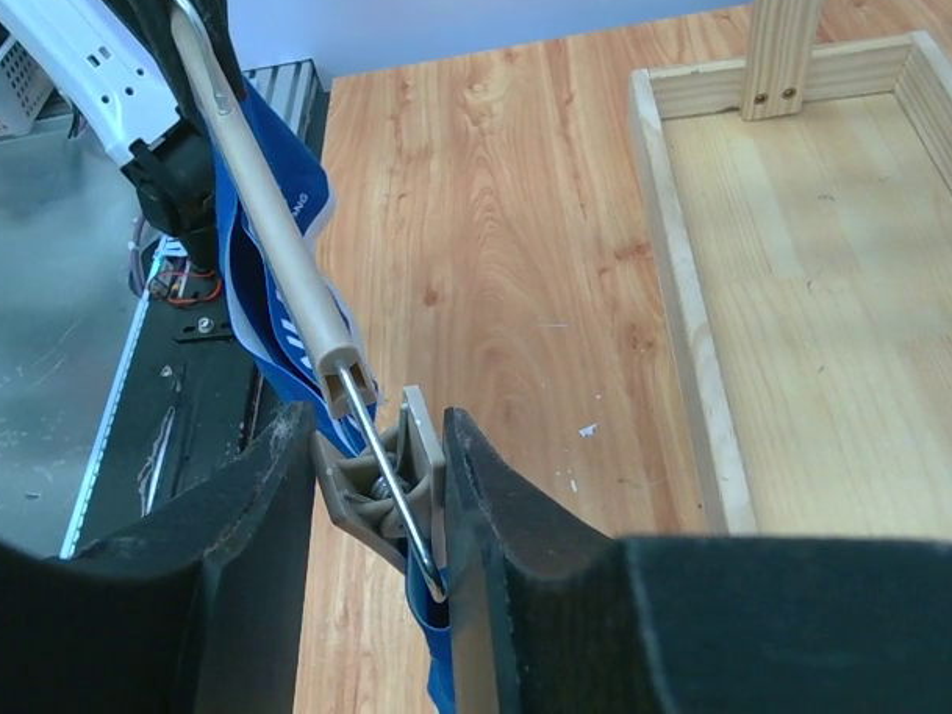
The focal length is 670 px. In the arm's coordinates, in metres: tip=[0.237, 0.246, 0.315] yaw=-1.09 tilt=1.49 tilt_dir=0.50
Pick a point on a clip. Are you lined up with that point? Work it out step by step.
Clip: at (379, 491)
Spot straight below the gripper: (383, 423)
Gap right in the picture ~ -0.001 m
Gap up in the picture ~ -0.017 m
Picture right, in the arm's axes = (cos(yaw), sin(yaw)) = (cos(-1.09), sin(-1.09)) = (0.462, -0.887)
Picture up, in the arm's axes = (-sin(yaw), cos(yaw)) = (0.887, 0.462)
Move = gap right * picture right + gap up * picture up = -0.001 * (0.462, -0.887) + (-0.017) * (0.887, 0.462) = (-0.016, -0.007) m
Target = tip + move = (0.237, 0.246) + (-0.016, -0.007) = (0.221, 0.239) m
Length of the move = sqrt((-0.016)**2 + (-0.007)**2) = 0.017 m
Lined up (within 0.02 m)? 0.017 < 0.02, so yes
